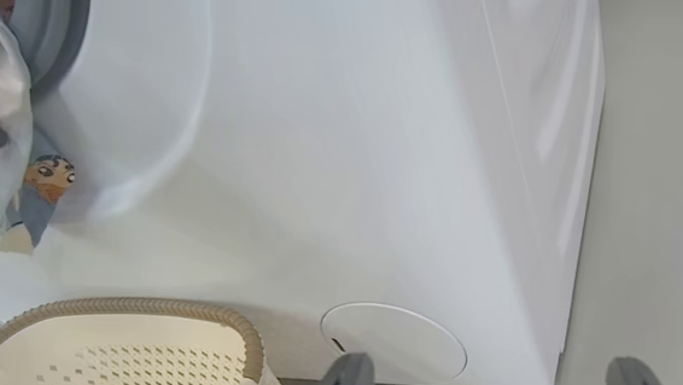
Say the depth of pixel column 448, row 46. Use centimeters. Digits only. 23.3
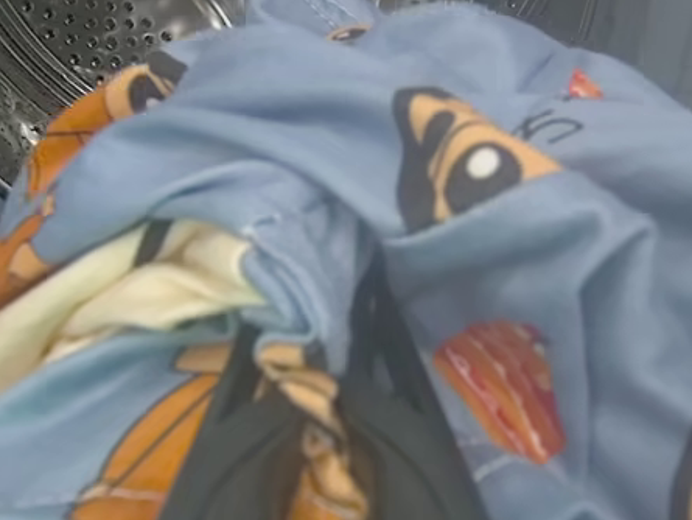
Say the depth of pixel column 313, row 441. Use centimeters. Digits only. 8.5
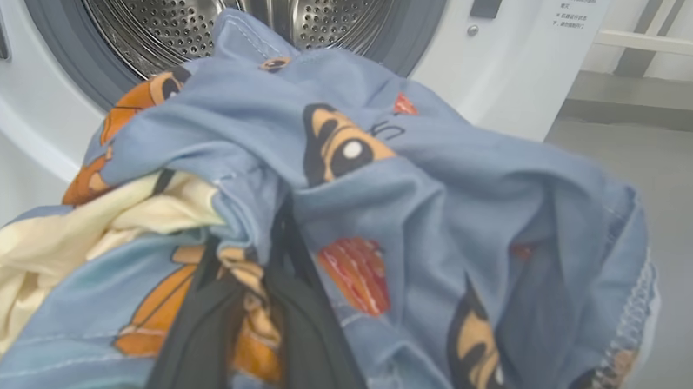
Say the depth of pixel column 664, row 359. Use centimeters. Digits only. 70.6
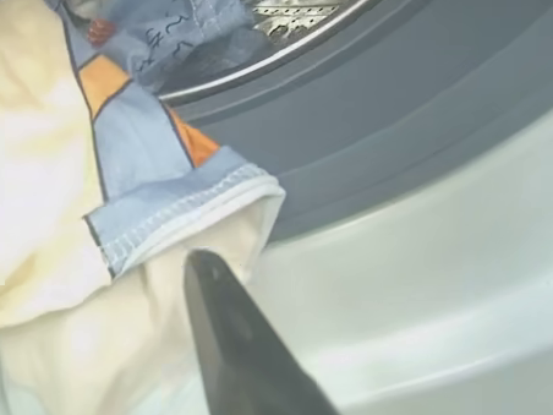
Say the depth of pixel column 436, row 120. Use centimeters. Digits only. 17.7
